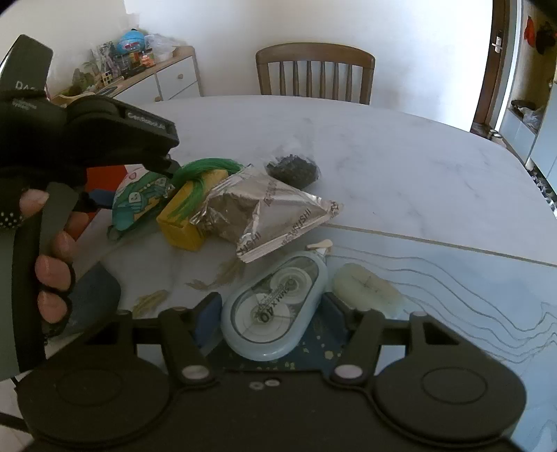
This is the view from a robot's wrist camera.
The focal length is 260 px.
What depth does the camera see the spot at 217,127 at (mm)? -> The depth of the spot at 217,127 is 344 mm.
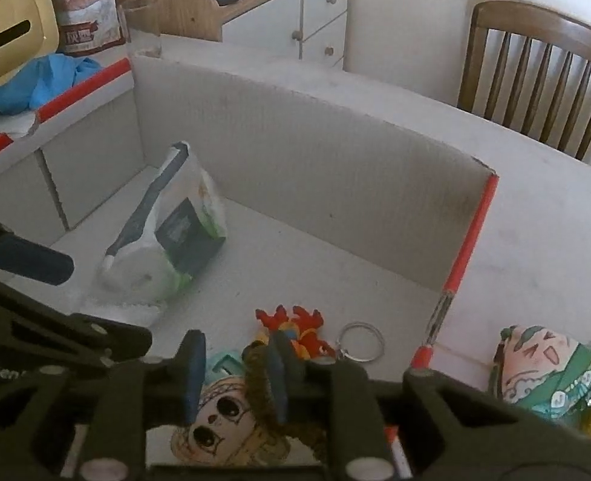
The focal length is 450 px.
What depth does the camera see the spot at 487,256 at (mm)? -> The depth of the spot at 487,256 is 329 mm.
